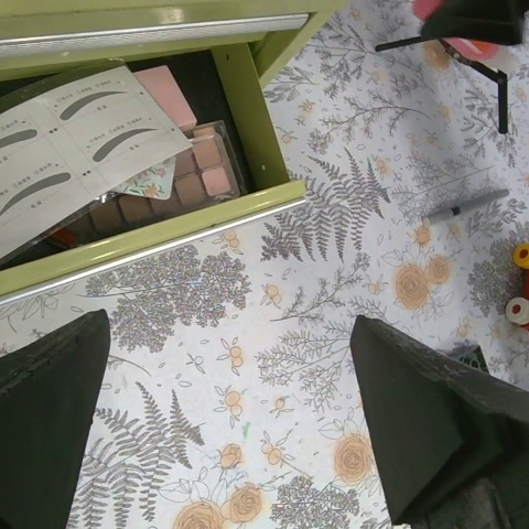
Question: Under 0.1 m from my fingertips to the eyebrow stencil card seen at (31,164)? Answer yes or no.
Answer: no

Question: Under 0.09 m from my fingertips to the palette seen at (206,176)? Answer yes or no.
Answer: no

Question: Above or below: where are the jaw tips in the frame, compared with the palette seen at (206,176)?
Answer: below

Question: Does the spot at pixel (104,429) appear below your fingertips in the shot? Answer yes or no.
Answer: yes

